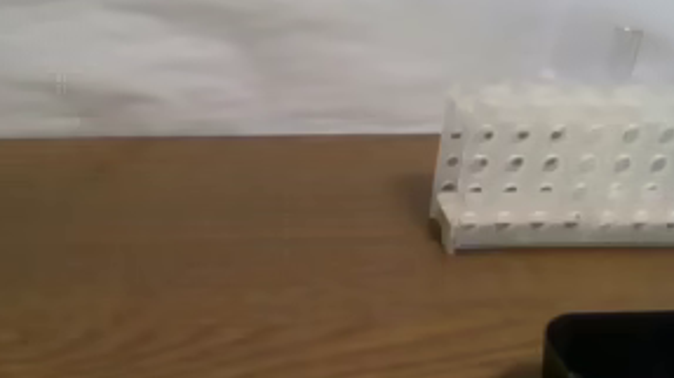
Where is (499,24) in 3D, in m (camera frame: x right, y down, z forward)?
(0.126, -0.129, 0.634)

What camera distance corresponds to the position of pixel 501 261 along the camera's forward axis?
49.1cm

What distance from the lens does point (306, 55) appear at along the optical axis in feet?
2.03

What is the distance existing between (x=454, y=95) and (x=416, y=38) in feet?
0.52

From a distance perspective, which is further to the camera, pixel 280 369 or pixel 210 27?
pixel 210 27

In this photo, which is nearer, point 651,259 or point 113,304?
point 113,304

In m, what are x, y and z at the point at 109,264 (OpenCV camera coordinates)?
(-0.141, 0.047, 0.456)

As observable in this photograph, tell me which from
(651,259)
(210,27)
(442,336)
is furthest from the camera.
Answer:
(210,27)

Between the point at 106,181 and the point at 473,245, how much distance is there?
267 millimetres

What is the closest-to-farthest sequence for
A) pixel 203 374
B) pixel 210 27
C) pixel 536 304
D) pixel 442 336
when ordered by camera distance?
pixel 203 374 → pixel 442 336 → pixel 536 304 → pixel 210 27

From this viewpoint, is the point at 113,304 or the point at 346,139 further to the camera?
the point at 346,139

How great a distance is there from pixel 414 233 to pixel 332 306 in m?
0.10

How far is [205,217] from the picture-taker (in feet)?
1.69

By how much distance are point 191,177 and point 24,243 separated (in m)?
0.14

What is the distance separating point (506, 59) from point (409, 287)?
26.9 centimetres

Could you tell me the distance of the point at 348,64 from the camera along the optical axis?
0.63 meters

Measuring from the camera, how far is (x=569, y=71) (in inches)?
26.11

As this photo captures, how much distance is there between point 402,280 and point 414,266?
0.02 m

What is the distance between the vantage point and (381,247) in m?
0.50

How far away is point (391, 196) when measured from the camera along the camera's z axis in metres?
0.56

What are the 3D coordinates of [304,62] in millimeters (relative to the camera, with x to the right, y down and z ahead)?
(-28, -101, 623)

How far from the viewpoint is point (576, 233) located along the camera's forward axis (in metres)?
0.50

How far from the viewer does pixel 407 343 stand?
1.341 feet
